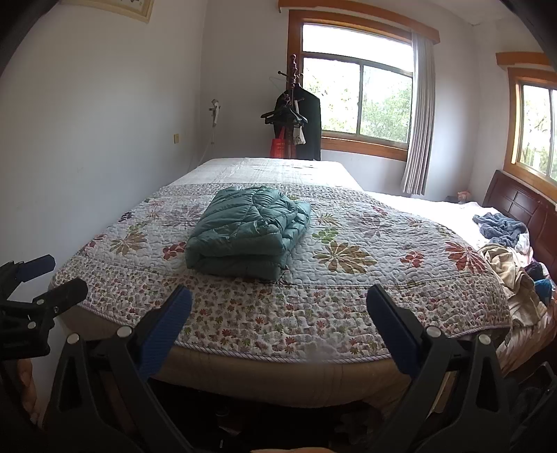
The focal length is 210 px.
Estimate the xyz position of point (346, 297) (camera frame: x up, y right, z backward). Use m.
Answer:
(-0.130, 0.128, -0.372)

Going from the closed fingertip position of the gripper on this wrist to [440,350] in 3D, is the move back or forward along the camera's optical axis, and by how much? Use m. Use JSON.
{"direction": "back", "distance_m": 0.075}

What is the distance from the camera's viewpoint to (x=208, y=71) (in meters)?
1.795

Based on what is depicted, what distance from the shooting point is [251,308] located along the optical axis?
0.347 meters

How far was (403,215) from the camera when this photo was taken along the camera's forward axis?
0.702 m

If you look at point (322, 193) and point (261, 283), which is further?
point (322, 193)

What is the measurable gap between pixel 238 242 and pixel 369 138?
237.3 centimetres

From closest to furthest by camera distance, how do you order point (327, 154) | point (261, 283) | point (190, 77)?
point (261, 283) → point (190, 77) → point (327, 154)

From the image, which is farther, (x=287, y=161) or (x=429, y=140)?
(x=429, y=140)

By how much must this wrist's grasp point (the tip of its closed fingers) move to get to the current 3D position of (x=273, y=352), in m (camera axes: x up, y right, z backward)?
(-0.148, -0.009, -0.149)

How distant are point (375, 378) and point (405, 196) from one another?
2522 mm

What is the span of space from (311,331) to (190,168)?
2142mm

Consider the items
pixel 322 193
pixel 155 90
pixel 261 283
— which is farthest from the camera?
pixel 155 90

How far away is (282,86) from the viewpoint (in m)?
1.881

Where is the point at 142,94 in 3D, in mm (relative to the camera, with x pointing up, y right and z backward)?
(951, -970, -1073)

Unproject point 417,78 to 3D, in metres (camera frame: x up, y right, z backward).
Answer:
(1.649, 1.539, -1.543)

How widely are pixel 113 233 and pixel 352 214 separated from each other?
0.821 m

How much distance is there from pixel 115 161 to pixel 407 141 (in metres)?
2.899

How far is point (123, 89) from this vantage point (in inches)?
34.08

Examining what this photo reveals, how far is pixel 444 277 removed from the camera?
38.5 cm

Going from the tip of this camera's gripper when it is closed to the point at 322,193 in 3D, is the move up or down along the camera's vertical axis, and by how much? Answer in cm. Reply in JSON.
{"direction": "up", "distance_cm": 17.7}

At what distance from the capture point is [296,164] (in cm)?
136.9

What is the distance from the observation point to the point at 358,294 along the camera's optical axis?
377mm

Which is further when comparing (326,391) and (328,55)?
(328,55)

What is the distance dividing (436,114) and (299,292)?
268.5 cm

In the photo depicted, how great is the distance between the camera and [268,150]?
7.311 feet

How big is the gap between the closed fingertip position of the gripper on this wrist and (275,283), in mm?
287
